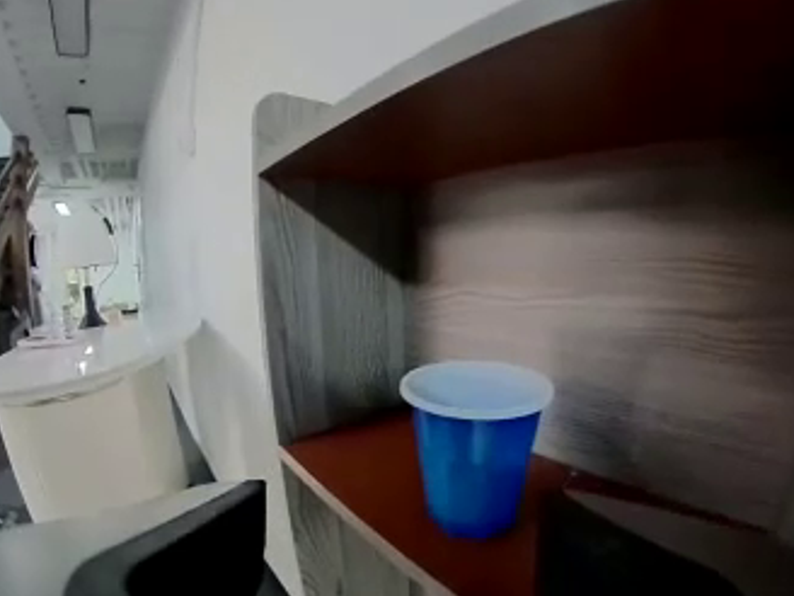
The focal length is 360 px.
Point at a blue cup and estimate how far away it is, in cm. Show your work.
Position in the image: (449, 391)
Opposite edges: (476, 362), (476, 536)
Apparent size = 536 - 362 = 174 px
Actual size ≈ 9.5 cm
Depth = focal length · actual size / apparent size = 360 · 9.5 / 174 = 19.7 cm
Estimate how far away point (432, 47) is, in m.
0.11
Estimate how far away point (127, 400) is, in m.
0.61
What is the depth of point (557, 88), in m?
0.11
